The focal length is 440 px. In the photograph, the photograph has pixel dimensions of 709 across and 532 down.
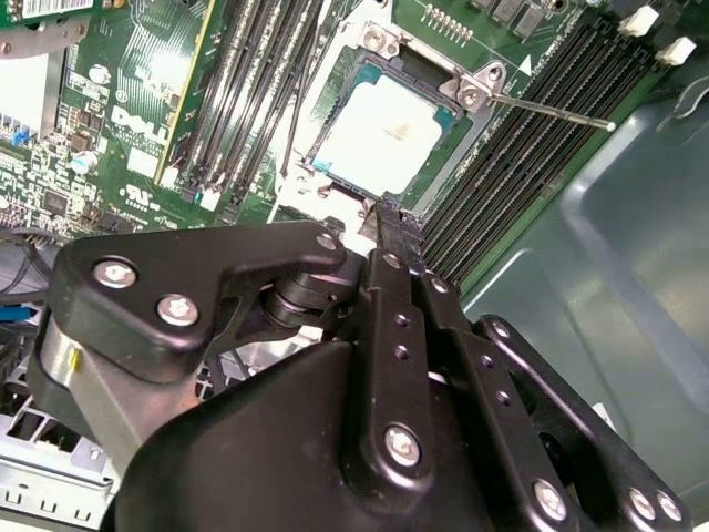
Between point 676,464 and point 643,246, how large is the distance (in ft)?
0.254

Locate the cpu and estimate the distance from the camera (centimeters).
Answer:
(382, 133), 19.2 centimeters

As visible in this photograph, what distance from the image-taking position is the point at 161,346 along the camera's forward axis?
0.214ft

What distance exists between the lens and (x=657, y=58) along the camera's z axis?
0.548 feet

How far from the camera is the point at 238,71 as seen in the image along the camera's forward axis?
18.4cm

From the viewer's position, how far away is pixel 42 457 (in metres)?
0.227

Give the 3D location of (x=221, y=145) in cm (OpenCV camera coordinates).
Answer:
(-6.1, -5.5, 20.3)

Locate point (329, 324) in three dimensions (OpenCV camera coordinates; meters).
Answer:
(-0.006, 0.016, 0.115)

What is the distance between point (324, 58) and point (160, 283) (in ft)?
0.462

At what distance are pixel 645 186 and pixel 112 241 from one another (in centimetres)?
18.9

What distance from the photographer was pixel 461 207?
8.67 inches

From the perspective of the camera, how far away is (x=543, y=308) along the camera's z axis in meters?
0.196

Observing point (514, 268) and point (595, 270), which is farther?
point (514, 268)

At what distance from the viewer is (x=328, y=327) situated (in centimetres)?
11.5

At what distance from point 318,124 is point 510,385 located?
146mm

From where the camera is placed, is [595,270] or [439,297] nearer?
[439,297]

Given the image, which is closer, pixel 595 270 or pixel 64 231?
pixel 595 270

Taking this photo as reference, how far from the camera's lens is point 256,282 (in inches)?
3.85
